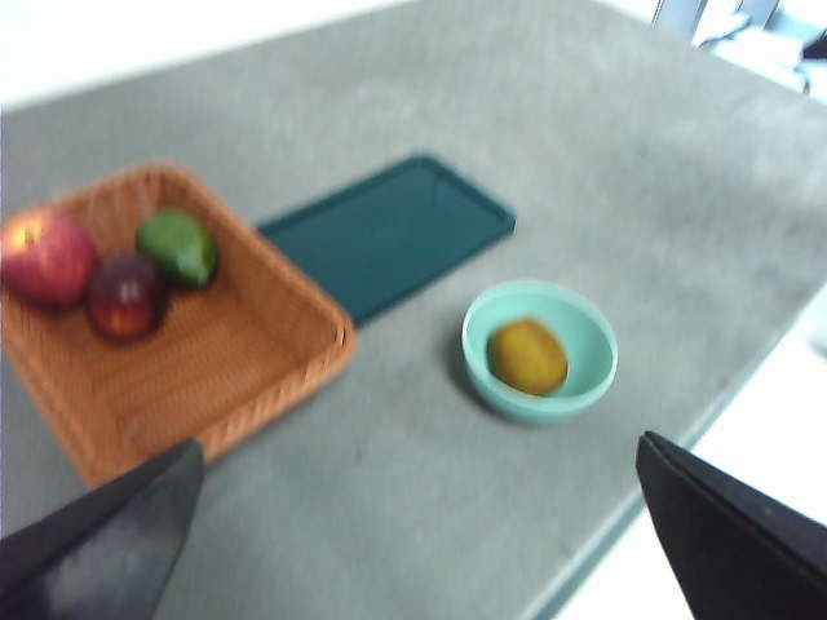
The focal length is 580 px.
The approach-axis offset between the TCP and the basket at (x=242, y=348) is 338 mm.
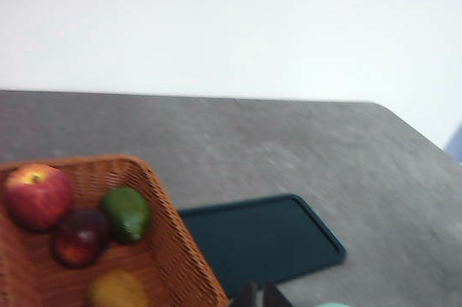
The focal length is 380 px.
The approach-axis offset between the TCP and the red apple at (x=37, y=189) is 297 mm.
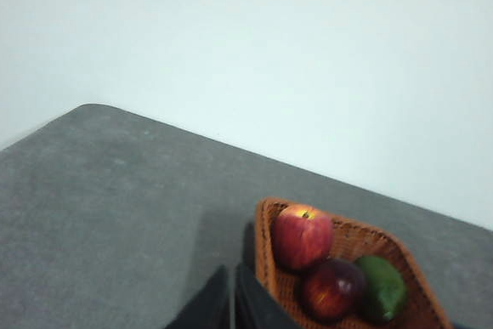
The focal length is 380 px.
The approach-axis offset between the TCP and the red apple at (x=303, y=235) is 264 mm.
